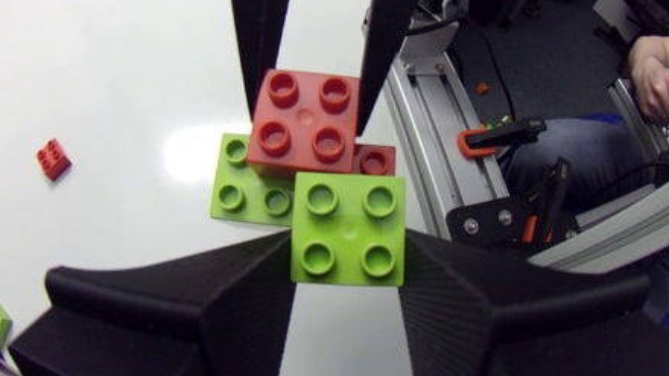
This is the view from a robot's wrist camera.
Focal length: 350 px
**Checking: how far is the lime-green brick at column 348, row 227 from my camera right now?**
about 9.6 cm

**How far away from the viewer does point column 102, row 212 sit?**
about 28.0 cm

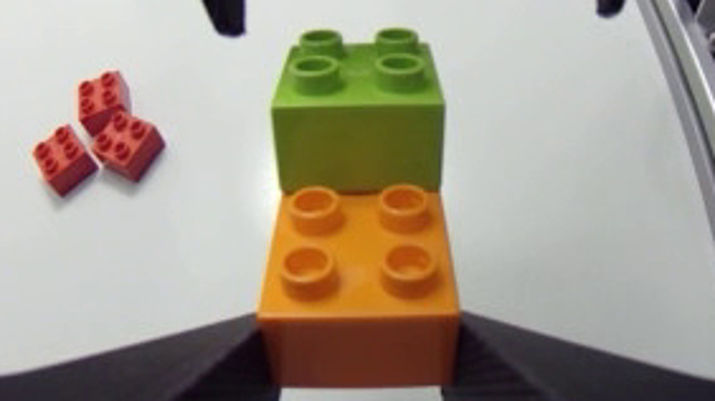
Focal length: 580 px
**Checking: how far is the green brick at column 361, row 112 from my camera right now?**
about 10.2 cm

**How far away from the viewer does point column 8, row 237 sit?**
about 31.5 cm

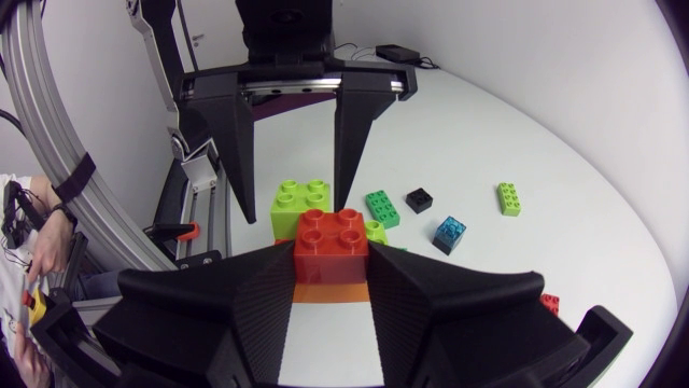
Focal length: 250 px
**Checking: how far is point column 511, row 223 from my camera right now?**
about 32.6 cm

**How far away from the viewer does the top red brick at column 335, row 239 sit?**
about 10.5 cm

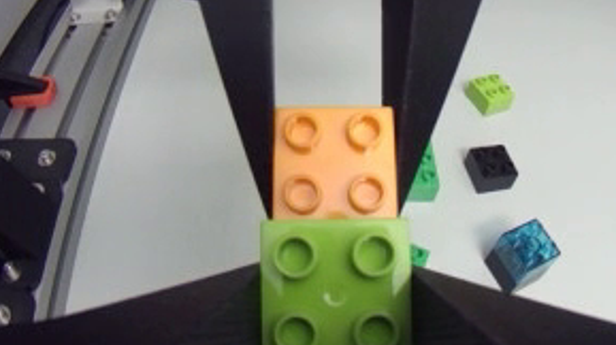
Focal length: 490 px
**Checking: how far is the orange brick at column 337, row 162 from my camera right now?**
about 12.0 cm

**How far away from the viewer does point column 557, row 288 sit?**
about 30.8 cm

